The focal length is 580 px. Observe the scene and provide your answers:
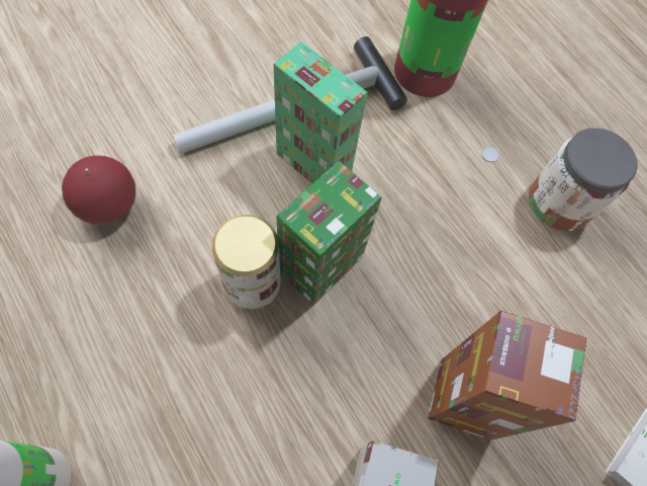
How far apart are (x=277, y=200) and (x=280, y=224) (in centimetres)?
17.8

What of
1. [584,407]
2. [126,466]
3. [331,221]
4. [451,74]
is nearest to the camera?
[331,221]

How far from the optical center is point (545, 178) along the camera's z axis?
0.686 m

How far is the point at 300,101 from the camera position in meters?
0.600

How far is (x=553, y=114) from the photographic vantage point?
794 mm

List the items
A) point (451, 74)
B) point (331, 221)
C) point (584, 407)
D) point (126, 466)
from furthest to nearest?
point (451, 74) → point (584, 407) → point (126, 466) → point (331, 221)

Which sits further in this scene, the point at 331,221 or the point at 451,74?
the point at 451,74

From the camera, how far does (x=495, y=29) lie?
848 millimetres

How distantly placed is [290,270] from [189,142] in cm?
22.1

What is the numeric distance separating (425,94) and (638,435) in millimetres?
486

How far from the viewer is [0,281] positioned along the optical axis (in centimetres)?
65.9

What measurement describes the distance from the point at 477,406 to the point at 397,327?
179mm

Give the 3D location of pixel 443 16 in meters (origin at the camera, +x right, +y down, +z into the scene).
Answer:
(0.137, -0.259, 0.660)

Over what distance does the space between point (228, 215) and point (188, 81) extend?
21.0 centimetres

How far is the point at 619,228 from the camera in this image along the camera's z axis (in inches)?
28.77

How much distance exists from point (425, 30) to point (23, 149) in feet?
1.707

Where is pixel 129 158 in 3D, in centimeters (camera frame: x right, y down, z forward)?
(-24.6, -10.7, 73.1)

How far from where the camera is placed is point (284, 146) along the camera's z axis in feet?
2.326

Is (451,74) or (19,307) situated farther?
(451,74)

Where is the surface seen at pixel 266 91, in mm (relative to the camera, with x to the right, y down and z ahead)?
(-78, -205, 782)

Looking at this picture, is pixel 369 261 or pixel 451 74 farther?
pixel 451 74

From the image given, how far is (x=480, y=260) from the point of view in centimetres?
70.3

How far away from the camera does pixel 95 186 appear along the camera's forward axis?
633 mm
